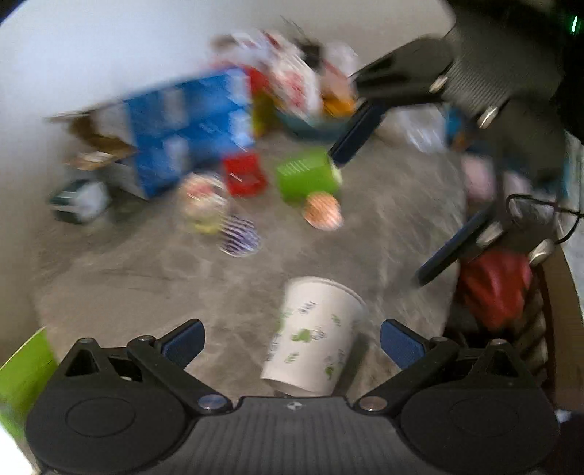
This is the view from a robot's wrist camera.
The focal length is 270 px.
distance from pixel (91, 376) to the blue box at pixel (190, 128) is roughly 20.5 inches
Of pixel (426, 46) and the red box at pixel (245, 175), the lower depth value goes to pixel (426, 46).
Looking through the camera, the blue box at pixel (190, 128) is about 18.3 inches away.
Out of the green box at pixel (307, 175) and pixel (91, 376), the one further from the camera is the green box at pixel (307, 175).
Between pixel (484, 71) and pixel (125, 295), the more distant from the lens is pixel (125, 295).
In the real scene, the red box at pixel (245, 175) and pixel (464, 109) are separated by 13.6 inches, point to point.
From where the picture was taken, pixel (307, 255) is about 12.8 inches away.
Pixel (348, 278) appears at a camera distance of 11.6 inches.
